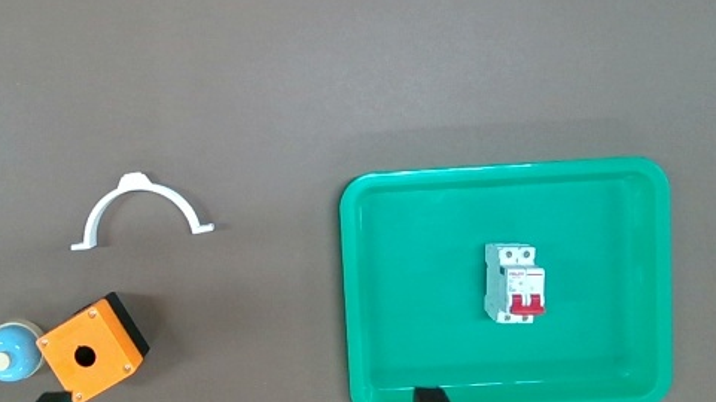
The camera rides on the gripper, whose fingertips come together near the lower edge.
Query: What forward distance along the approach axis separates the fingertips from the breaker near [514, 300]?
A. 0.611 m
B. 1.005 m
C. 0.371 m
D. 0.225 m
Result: C. 0.371 m
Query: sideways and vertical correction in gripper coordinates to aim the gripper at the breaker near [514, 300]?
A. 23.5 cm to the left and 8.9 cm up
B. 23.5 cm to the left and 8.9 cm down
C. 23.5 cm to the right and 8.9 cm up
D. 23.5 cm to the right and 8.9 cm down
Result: D. 23.5 cm to the right and 8.9 cm down
